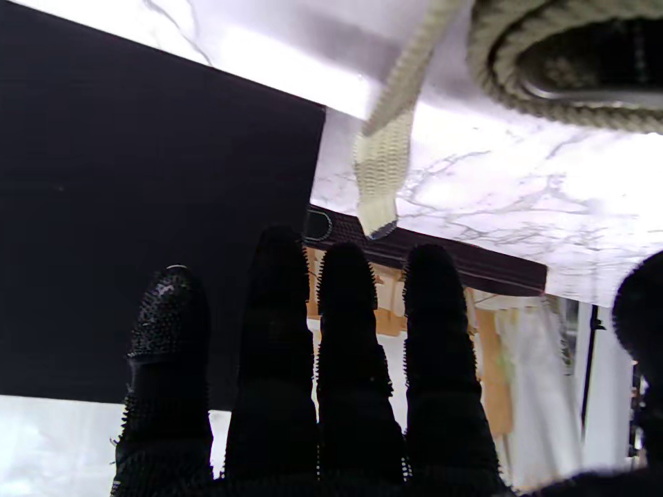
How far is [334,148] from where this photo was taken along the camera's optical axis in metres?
0.231

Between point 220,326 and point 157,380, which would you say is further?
point 220,326

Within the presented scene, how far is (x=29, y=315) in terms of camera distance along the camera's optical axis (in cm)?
13.8

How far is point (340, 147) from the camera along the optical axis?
23.0cm

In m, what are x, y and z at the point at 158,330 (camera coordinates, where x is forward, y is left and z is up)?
(0.099, 0.044, -0.021)

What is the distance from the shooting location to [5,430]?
463 mm

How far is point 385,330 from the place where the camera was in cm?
80.6

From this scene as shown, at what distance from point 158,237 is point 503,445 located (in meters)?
1.141

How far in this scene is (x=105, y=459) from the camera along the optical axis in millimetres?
505

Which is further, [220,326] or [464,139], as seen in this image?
[464,139]

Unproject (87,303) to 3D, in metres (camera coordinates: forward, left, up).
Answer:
(0.144, 0.091, -0.021)

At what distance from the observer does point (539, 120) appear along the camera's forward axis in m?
0.165

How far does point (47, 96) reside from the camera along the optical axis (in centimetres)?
14.7

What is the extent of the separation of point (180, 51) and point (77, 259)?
9.4 cm

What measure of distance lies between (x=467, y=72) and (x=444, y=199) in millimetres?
154

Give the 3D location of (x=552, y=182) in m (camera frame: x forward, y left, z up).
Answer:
(0.225, -0.136, 0.040)

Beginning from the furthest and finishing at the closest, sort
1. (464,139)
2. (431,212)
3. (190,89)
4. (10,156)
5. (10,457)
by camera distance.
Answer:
(10,457) > (431,212) > (464,139) > (190,89) > (10,156)

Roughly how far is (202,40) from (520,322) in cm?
125.3

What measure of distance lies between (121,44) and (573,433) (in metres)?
1.534

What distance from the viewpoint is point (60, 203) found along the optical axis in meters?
0.144

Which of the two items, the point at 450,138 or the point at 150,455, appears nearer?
the point at 150,455

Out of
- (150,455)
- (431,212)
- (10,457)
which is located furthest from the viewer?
(10,457)

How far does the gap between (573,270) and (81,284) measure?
1.711 ft
